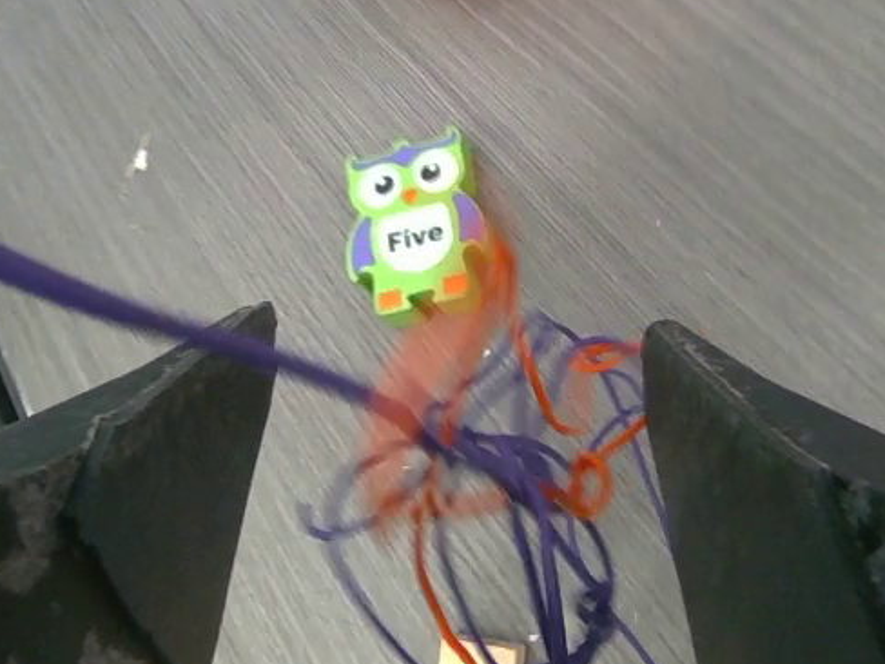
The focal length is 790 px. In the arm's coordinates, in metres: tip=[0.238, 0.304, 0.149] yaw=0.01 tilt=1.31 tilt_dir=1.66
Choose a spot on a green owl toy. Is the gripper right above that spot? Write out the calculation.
Green owl toy: at (416, 236)
Spot straight below the gripper: (571, 449)
Error right in the image ≈ -0.050 m
Error up in the image ≈ 0.076 m
Image right, in the arm's axes = (cos(yaw), sin(yaw)) = (cos(0.01), sin(0.01)) = (1.000, 0.010)
Image up, in the arm's axes = (-sin(yaw), cos(yaw)) = (-0.010, 1.000)
Move = error right × image right + error up × image up = -0.050 × (1.000, 0.010) + 0.076 × (-0.010, 1.000) = (-0.051, 0.075) m
New position = tip + move = (0.238, 0.304) + (-0.051, 0.075) = (0.187, 0.379) m
Length of the move = √((-0.051)² + 0.075²) = 0.091 m
Lined up (within 0.02 m)? 0.091 ≥ 0.02, so no
